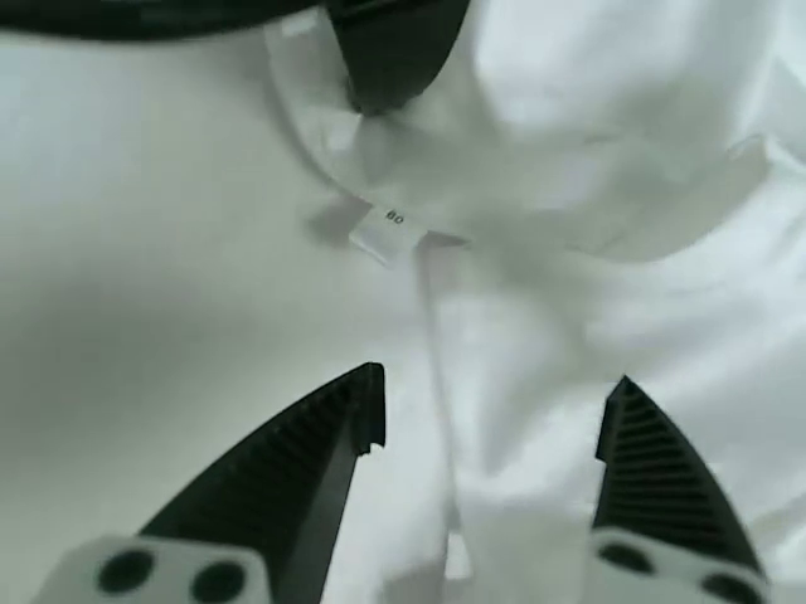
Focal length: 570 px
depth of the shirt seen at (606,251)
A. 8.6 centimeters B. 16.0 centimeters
B
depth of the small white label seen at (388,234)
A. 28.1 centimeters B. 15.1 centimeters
B
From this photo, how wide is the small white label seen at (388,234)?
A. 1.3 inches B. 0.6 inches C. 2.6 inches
B
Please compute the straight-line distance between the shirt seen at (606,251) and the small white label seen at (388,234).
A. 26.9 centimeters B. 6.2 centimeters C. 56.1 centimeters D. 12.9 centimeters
B
